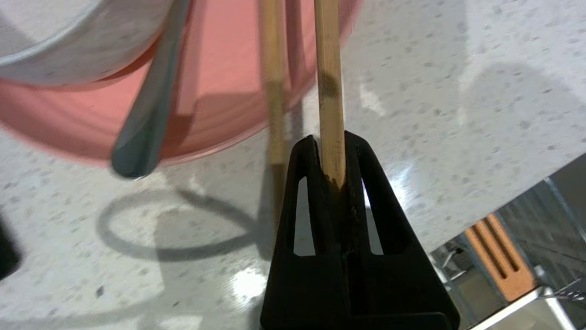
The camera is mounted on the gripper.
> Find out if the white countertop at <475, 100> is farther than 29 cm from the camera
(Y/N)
N
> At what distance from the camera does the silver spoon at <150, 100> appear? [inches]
6 in
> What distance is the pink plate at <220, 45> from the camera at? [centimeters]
18 cm
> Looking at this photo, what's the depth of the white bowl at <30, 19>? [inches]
7 in
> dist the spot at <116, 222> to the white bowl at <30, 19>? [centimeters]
11 cm
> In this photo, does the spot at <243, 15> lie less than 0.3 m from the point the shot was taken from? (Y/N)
Y
